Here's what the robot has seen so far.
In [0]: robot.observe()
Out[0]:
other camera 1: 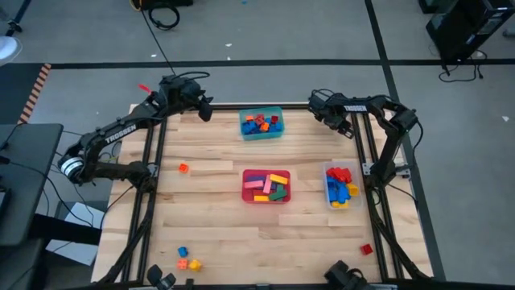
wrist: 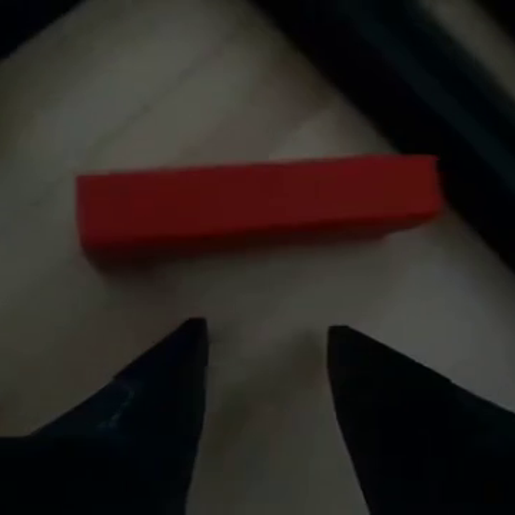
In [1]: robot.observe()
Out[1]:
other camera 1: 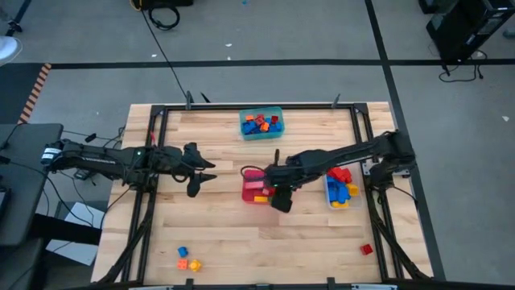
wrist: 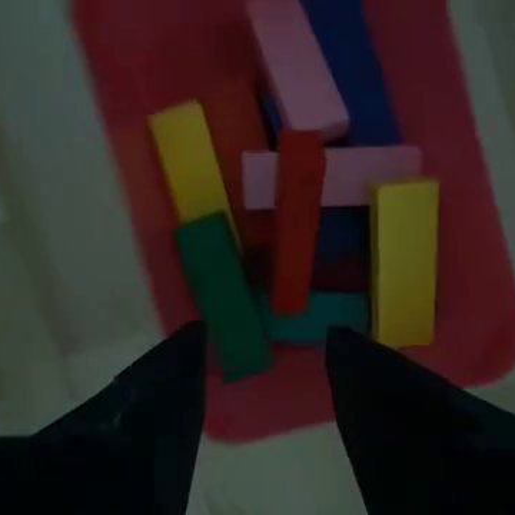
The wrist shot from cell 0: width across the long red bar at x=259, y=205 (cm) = 1.8
